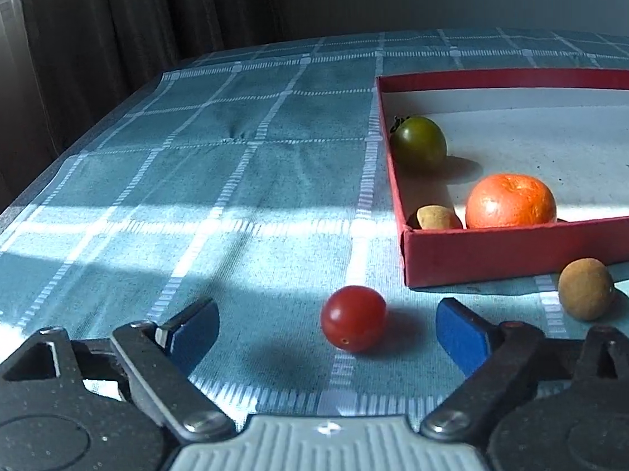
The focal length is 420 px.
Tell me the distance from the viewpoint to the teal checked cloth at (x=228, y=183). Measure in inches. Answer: 10.8 in.
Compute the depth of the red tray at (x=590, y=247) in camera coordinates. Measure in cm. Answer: 15.9 cm.
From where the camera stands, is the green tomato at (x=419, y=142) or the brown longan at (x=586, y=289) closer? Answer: The brown longan.
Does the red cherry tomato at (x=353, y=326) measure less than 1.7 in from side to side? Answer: Yes.
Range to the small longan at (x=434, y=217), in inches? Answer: 6.8 in.
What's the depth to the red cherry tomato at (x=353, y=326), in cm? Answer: 14.7 cm.
